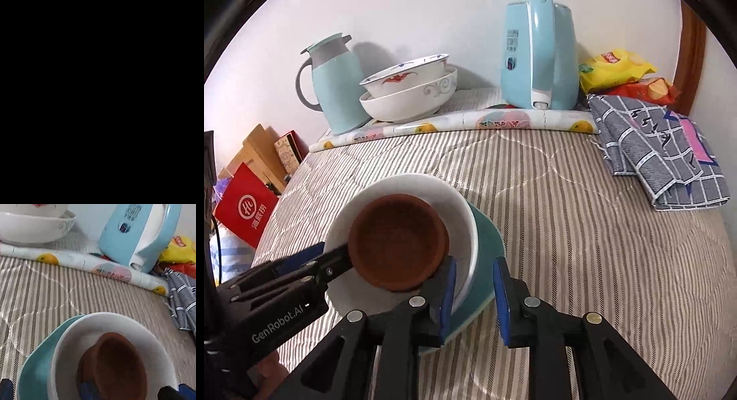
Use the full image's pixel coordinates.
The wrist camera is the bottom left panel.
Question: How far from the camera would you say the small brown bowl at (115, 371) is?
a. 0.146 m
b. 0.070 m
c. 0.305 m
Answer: a

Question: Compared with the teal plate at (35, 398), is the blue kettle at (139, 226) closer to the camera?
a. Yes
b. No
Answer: b

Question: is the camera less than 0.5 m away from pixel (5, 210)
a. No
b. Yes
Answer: b

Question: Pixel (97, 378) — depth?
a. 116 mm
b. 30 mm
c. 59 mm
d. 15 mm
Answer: a

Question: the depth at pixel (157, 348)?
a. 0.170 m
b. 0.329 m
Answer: a

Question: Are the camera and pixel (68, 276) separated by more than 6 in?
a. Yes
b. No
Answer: a

